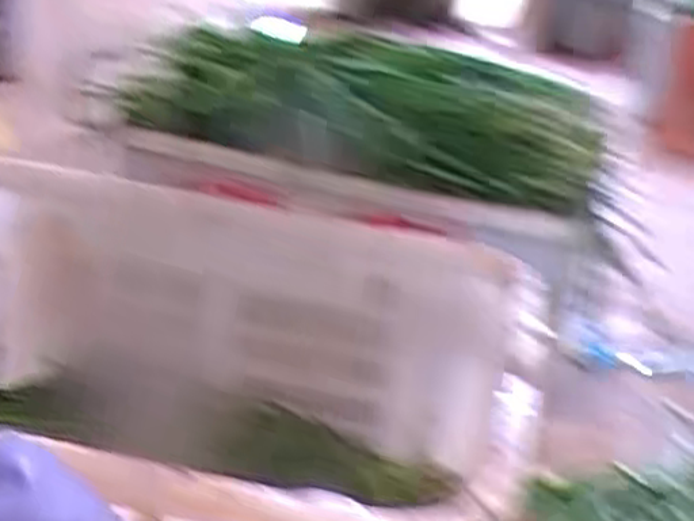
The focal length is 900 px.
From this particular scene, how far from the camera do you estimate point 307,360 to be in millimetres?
1002

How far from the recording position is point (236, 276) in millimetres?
995

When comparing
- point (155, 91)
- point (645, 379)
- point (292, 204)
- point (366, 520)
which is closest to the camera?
point (366, 520)

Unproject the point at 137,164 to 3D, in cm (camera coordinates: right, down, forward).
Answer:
(-25.3, -11.6, 109.6)

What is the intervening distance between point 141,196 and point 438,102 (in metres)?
0.36

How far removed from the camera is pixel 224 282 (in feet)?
3.30

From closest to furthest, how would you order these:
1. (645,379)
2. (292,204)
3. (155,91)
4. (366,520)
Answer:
(366,520), (292,204), (155,91), (645,379)

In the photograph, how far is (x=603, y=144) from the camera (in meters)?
1.11

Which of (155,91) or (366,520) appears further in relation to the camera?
(155,91)

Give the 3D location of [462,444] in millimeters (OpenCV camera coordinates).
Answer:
(122, 193, 939)

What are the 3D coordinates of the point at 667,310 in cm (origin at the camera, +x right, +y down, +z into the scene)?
(51.1, 7.9, 141.8)

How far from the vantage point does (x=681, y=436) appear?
1.29m

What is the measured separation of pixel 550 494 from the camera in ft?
3.62

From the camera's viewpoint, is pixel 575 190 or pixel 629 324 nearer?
pixel 575 190

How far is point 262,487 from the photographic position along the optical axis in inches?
21.16

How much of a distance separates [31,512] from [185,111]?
0.89 metres

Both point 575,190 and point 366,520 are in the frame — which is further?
point 575,190

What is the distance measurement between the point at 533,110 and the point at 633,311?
51.6 cm

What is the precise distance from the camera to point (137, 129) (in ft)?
3.48

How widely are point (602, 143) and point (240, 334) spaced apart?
1.665 ft

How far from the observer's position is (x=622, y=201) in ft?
3.57

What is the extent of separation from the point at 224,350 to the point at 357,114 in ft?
1.01

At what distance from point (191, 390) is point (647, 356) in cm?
80.0
